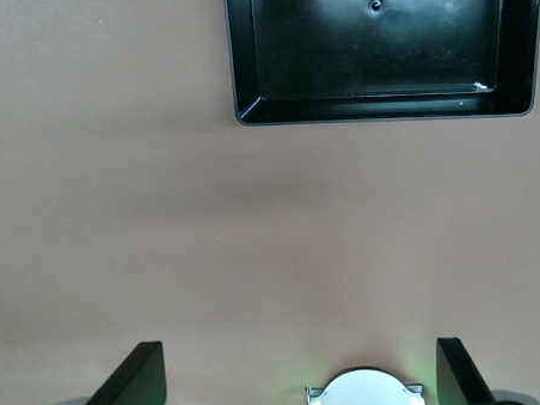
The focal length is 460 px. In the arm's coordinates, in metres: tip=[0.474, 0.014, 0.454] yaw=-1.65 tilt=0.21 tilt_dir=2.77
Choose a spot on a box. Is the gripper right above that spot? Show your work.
Box: at (237, 23)
Spot straight below the gripper: (339, 121)
Error right in the picture ≈ -0.115 m
Error up in the picture ≈ 0.114 m
Picture right, in the arm's axes = (cos(yaw), sin(yaw)) = (cos(-1.65), sin(-1.65)) = (-0.079, -0.997)
Picture up, in the arm's axes = (-sin(yaw), cos(yaw)) = (0.997, -0.079)
Move = error right · picture right + error up · picture up = -0.115 · (-0.079, -0.997) + 0.114 · (0.997, -0.079) = (0.123, 0.106) m
Goal = tip + move = (0.474, 0.014) + (0.123, 0.106) = (0.597, 0.120) m
Length of the move = √(0.123² + 0.106²) = 0.162 m
Lined up (within 0.02 m)? 0.162 ≥ 0.02, so no
